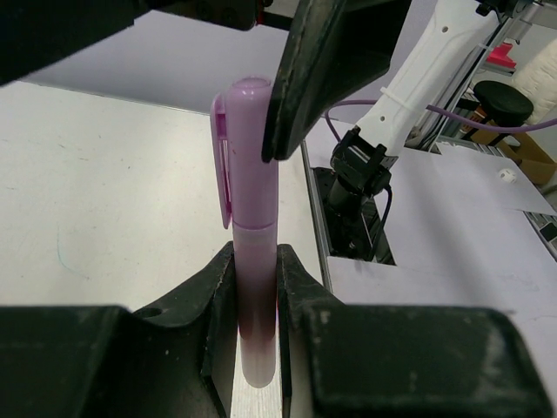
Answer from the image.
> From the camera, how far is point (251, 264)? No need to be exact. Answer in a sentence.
The range from the camera to point (251, 264) is 11 centimeters.
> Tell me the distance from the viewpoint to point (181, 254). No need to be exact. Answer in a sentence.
The distance between the camera and point (181, 254) comes out to 46 centimeters.
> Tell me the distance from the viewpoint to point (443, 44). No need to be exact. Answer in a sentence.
The distance from the camera to point (443, 44) is 40 centimeters.
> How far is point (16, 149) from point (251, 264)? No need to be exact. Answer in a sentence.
A string stretched from point (16, 149) to point (251, 264) would measure 56 centimeters.
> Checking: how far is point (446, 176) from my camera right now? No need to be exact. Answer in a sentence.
The camera sees point (446, 176) at a depth of 77 centimeters.
